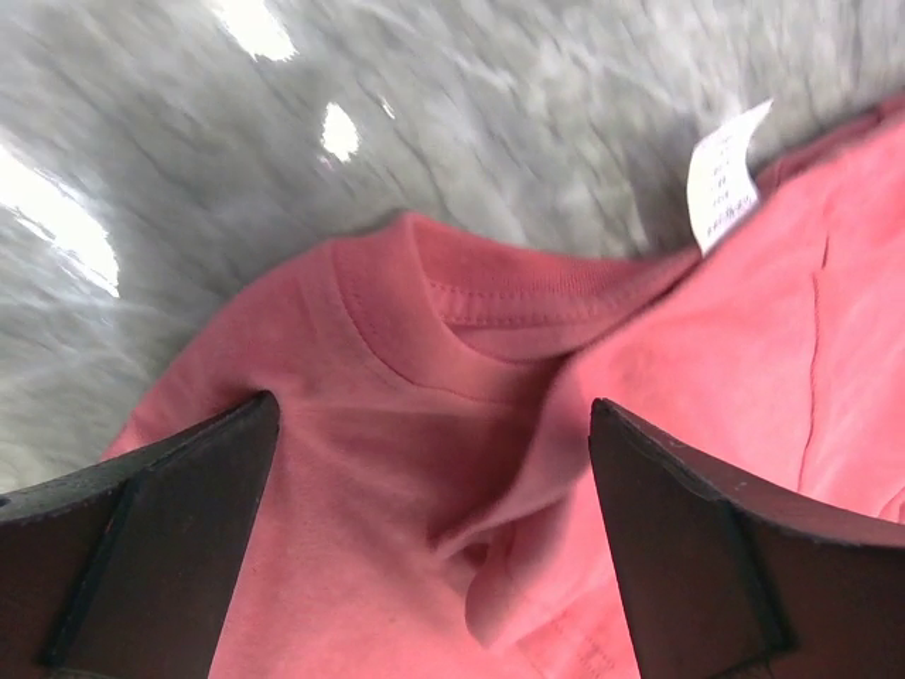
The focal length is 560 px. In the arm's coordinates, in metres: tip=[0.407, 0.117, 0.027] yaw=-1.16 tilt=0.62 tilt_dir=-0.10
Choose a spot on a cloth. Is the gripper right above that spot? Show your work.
Cloth: pixel (434, 360)
Spot straight below the gripper: (422, 400)
Gap right in the picture ≈ 0.003 m
Gap up in the picture ≈ 0.012 m
Picture right, in the arm's axes = (cos(yaw), sin(yaw)) = (cos(-1.16), sin(-1.16)) = (0.399, -0.917)
Picture up, in the arm's axes = (-sin(yaw), cos(yaw)) = (0.917, 0.399)
Move = gap right × picture right + gap up × picture up = 0.003 × (0.399, -0.917) + 0.012 × (0.917, 0.399) = (0.012, 0.002) m
Goal = tip + move = (0.407, 0.117) + (0.012, 0.002) = (0.419, 0.119) m
Length of the move = √(0.012² + 0.002²) = 0.012 m
Lined up (within 0.02 m)? 0.012 < 0.02, so yes
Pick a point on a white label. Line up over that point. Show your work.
White label: pixel (721, 187)
Spot straight below the gripper: (422, 400)
Gap right in the picture ≈ 0.089 m
Gap up in the picture ≈ 0.056 m
Picture right, in the arm's axes = (cos(yaw), sin(yaw)) = (cos(-1.16), sin(-1.16)) = (0.399, -0.917)
Picture up, in the arm's axes = (-sin(yaw), cos(yaw)) = (0.917, 0.399)
Move = gap right × picture right + gap up × picture up = 0.089 × (0.399, -0.917) + 0.056 × (0.917, 0.399) = (0.087, -0.059) m
Goal = tip + move = (0.407, 0.117) + (0.087, -0.059) = (0.494, 0.058) m
Length of the move = √(0.087² + (-0.059)²) = 0.105 m
Lined up before the move (within 0.02 m)? 0.105 ≥ 0.02, so no
